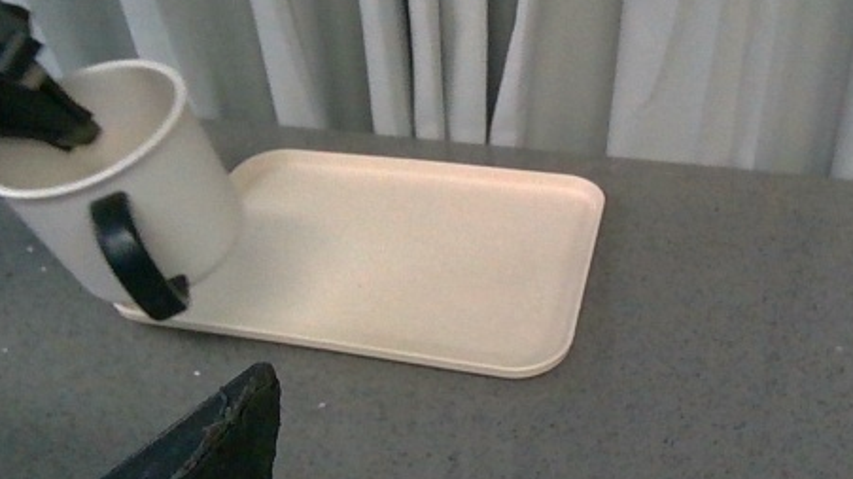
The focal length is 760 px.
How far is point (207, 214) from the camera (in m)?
0.434
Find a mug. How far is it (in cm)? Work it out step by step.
Position in the image: (137, 211)
Edges: (55, 256), (193, 115)
Size in pixels = √((193 - 55)² + (256 - 115)²) = 197 px
Real size ≈ 10.4 cm
Depth = focal length × real size / size in pixels = 760 × 10.4 / 197 = 40.1 cm
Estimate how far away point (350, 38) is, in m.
0.692
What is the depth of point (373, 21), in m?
0.642
